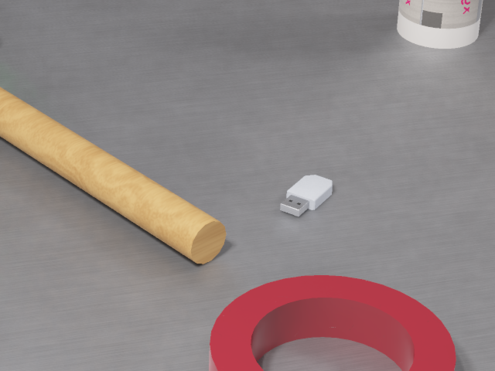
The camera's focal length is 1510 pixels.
Input: Depth-wise, the spot at (131, 63) or the USB stick seen at (306, 195): which comes first? Tell me briefly.
Output: Closer: the USB stick seen at (306, 195)
Input: Out of the spot at (312, 287) and the spot at (332, 165), which one is the farther away? Tell me briefly.
Output: Probably the spot at (332, 165).
Input: Which of the spot at (210, 103) and the spot at (110, 263) is at the front, depth-wise? Tell me briefly.
Output: The spot at (110, 263) is nearer.
Input: distance from camera to the spot at (474, 278)? Use mm. Tell me briefly.
Output: Depth: 794 mm.
Input: Checking: how far is the spot at (305, 16) from my camera right now? Use mm. Tell me briefly.
Output: I'd say 1063 mm.
